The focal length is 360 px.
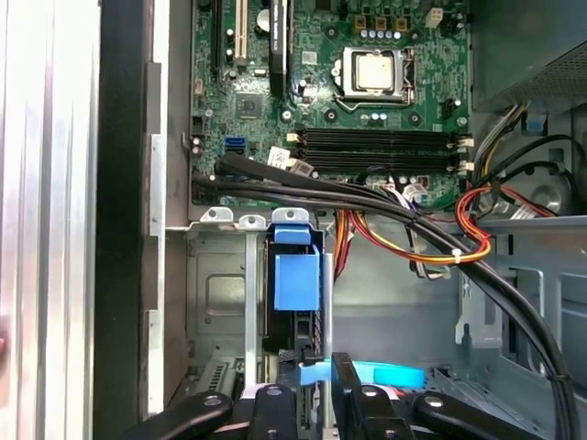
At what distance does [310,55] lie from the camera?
1.047 feet

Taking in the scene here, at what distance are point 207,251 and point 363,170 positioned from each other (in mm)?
153

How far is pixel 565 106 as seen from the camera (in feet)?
1.065

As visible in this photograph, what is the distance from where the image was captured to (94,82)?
32.4 cm

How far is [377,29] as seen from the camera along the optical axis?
0.320m

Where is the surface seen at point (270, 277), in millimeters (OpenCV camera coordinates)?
(-11, 25, 171)

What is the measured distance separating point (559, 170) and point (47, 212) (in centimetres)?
46.7

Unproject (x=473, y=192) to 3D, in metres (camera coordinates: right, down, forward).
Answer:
(0.147, -0.027, 0.295)

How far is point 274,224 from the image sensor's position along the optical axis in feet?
0.565

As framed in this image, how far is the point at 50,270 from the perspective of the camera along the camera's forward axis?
1.032 feet

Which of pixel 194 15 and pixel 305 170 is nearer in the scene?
pixel 305 170

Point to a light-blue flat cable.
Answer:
(385,374)

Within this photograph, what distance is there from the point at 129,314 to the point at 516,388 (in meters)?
0.272

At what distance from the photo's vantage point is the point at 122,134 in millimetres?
150

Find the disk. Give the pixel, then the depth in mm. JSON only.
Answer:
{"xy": [296, 280], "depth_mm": 170}

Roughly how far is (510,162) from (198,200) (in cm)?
27.0

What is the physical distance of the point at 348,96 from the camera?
1.036 feet

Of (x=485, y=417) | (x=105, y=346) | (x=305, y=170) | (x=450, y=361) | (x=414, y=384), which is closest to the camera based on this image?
(x=485, y=417)
